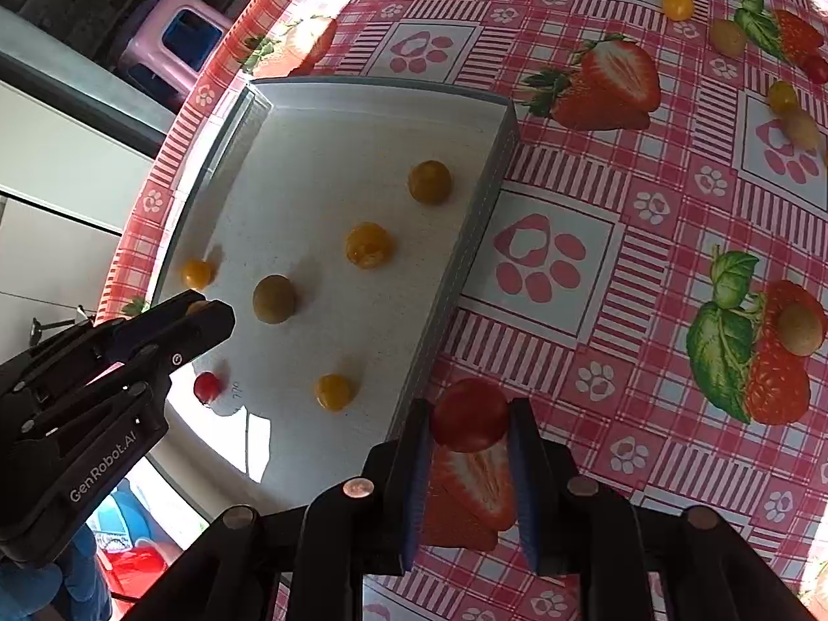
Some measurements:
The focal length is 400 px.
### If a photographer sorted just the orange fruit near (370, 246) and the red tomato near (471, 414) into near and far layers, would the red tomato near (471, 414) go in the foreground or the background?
the foreground

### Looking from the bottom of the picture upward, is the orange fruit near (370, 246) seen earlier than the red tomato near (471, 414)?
no

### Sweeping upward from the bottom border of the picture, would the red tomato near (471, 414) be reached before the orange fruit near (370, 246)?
yes

